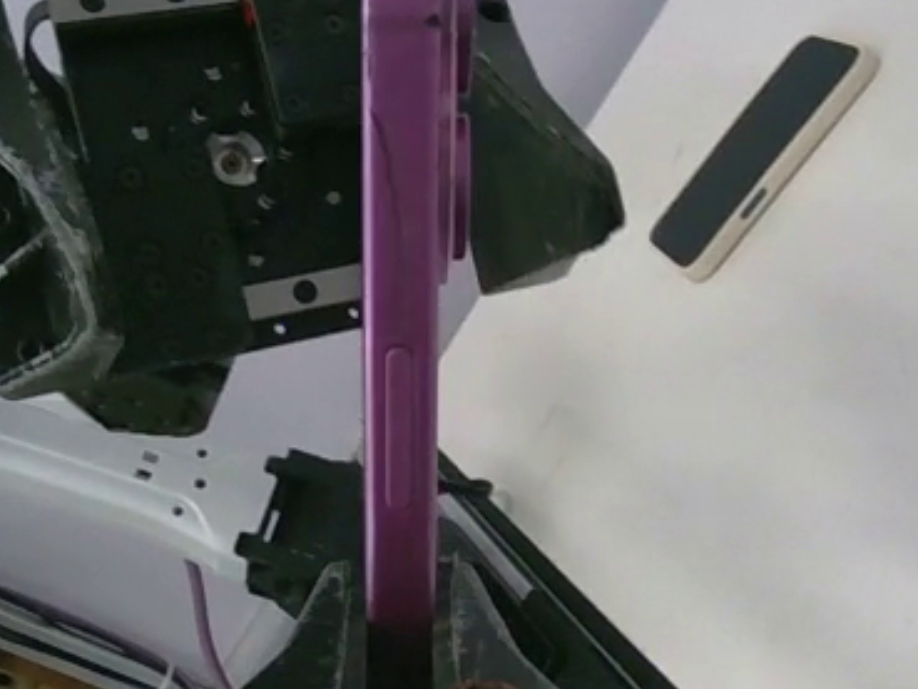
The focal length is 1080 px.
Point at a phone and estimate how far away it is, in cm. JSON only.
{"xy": [817, 80], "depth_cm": 57.9}
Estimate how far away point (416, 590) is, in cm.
11.2
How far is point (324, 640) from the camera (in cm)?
10.9
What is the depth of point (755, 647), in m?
0.44
